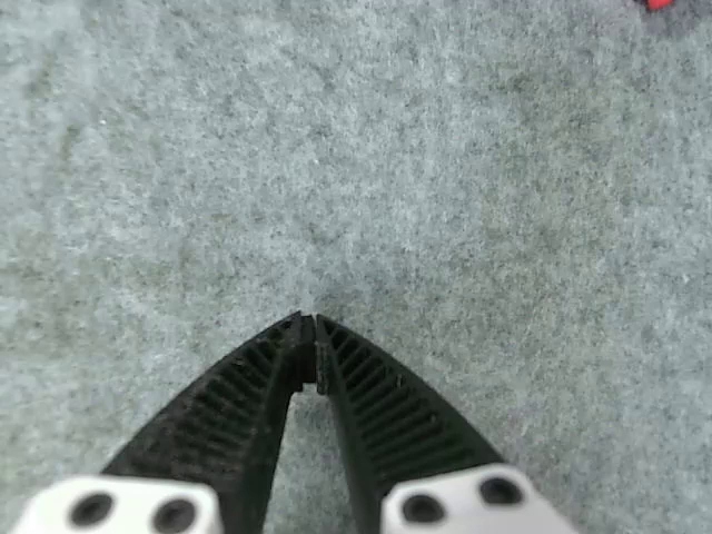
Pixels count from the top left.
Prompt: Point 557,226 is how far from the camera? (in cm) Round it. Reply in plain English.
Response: Point 557,226 sits 15 centimetres from the camera.

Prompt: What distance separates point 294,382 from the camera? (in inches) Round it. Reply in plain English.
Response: Seen from the camera, point 294,382 lies at a depth of 5 inches.

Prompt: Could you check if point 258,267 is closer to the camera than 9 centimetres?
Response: nope

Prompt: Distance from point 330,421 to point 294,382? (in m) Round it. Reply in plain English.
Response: A straight line from point 294,382 to point 330,421 would be 0.03 metres long.

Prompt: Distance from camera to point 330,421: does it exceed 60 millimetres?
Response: yep

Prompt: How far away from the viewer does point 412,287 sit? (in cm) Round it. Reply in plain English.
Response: Point 412,287 appears at a camera distance of 15 centimetres.

